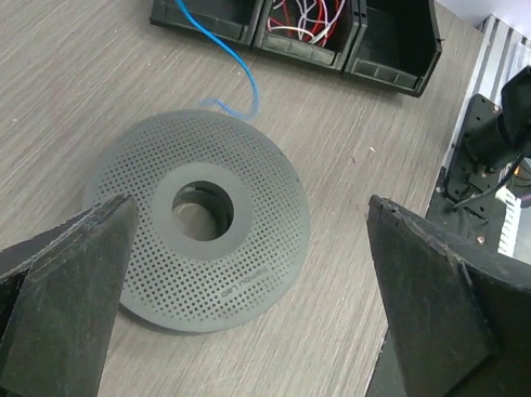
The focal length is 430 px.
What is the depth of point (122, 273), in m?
0.137
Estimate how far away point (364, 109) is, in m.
0.568
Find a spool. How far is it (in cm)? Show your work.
Position in the image: (238, 275)
Edges: (158, 114), (243, 322)
Size in pixels = √((243 - 158)² + (322 - 114)²) = 225 px
Real size ≈ 19.7 cm
Distance from the camera = focal length · real size / size in pixels = 430 · 19.7 / 225 = 37.6 cm
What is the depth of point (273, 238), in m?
0.378
